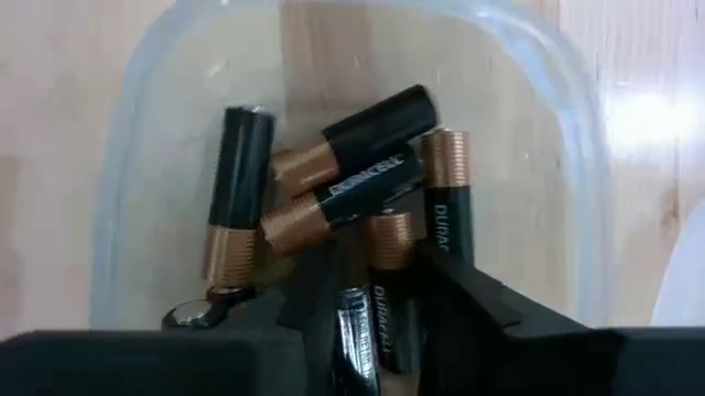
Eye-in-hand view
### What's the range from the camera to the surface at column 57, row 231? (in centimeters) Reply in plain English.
The camera is 11.1cm from the surface at column 57, row 231.

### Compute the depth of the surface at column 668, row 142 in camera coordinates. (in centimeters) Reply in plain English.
I'd say 13.4cm.

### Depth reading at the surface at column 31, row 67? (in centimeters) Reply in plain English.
Estimated at 10.7cm.

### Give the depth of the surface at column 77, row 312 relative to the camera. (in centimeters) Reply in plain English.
Close to 11.3cm.

